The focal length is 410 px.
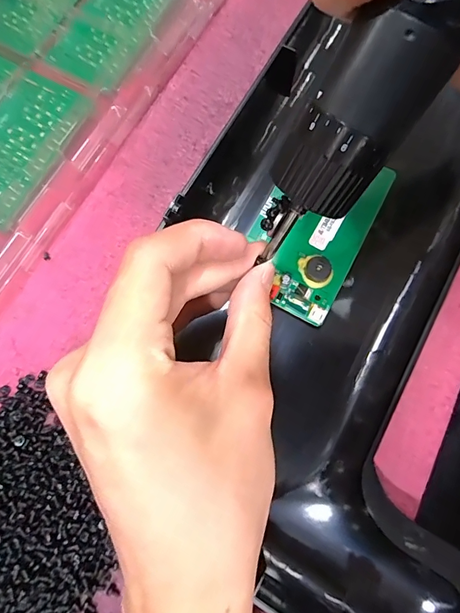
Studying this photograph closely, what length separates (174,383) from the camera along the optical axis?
120 mm

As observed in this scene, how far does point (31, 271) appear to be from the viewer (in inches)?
9.59

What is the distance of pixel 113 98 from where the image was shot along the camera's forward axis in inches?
10.28

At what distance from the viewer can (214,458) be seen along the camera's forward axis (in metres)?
0.13

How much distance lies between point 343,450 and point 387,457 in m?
0.02

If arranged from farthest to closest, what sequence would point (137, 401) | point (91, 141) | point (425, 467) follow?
point (91, 141) > point (425, 467) > point (137, 401)

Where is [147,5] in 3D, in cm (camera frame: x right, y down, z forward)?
(-6.0, -21.8, 26.9)

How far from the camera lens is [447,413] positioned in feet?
0.74

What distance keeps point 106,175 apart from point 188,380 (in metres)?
0.18

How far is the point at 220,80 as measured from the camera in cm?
26.9

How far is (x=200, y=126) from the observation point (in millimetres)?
263

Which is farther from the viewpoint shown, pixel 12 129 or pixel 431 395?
pixel 12 129

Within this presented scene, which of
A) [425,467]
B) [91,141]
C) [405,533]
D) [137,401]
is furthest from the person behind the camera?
[91,141]

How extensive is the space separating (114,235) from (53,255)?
0.04m

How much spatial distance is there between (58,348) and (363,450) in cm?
17.3

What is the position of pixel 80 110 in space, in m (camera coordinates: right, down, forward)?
(-0.101, -0.132, 0.256)

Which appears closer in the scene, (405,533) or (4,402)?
(405,533)

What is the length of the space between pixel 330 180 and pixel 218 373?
0.07 meters

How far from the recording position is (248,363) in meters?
0.15

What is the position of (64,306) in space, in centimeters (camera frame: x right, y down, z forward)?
(-9.9, -0.1, 24.0)

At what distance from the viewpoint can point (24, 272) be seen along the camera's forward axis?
24.3 centimetres

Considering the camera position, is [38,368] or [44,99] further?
[44,99]
